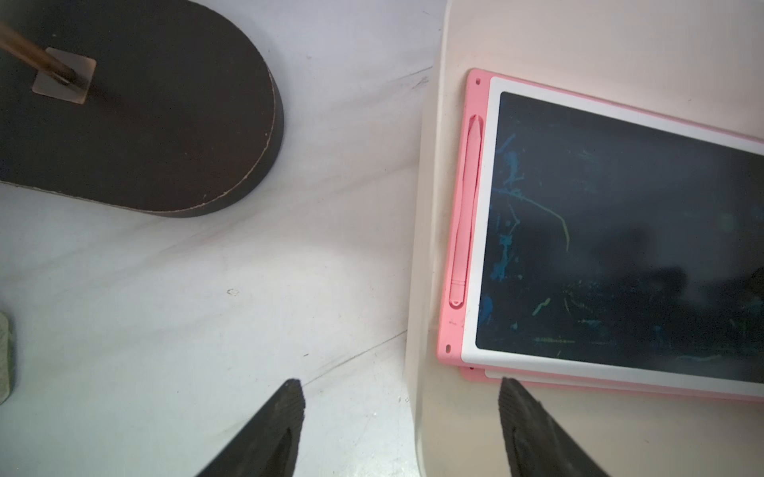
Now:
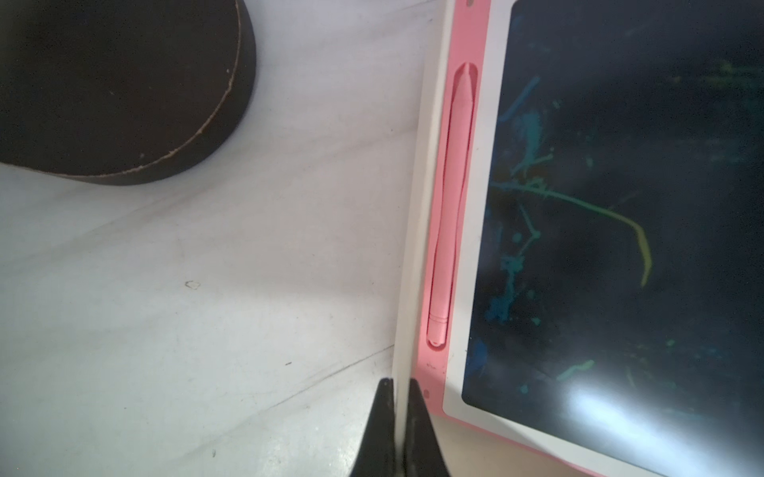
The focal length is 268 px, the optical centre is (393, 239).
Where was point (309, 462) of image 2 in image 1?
[322, 439]
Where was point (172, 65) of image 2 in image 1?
[227, 132]
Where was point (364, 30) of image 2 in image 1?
[363, 97]
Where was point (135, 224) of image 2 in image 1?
[192, 246]
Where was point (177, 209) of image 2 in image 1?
[223, 234]
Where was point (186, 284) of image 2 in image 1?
[228, 291]
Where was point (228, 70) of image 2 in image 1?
[266, 134]
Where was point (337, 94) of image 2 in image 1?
[343, 145]
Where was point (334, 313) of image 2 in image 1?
[342, 314]
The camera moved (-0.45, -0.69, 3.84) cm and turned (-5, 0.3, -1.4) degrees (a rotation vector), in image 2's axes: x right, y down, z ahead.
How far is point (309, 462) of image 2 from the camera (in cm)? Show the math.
In image 1: (322, 439)
Lens distortion: small, but non-square pixels can throw off triangulation
Depth by eye ≈ 13.6 cm
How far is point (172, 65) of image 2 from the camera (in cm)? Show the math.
In image 1: (227, 132)
Lens distortion: small, but non-square pixels can throw off triangulation
Depth by eye ≈ 10.9 cm
